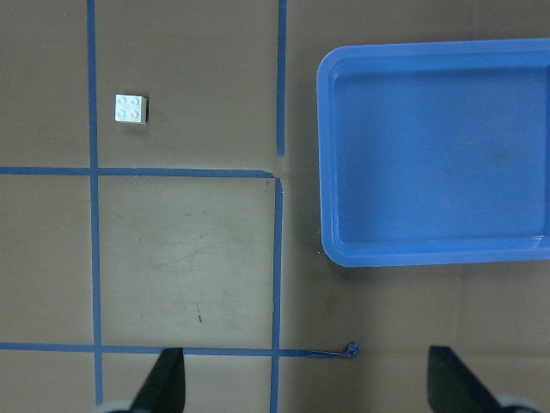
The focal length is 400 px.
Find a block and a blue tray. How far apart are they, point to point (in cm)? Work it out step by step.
Block: at (131, 107), depth: about 49.5 cm
Blue tray: at (434, 167), depth: about 51.1 cm
Offset across the image: about 39.1 cm
Depth offset = 51.1 - 49.5 = 1.6 cm
Straight-line distance = sqrt(offset across the image^2 + depth offset^2) = sqrt(39.1^2 + 1.6^2) = 39.1 cm
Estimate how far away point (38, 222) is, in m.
0.52
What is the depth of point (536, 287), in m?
0.53
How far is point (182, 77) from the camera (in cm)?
50.6
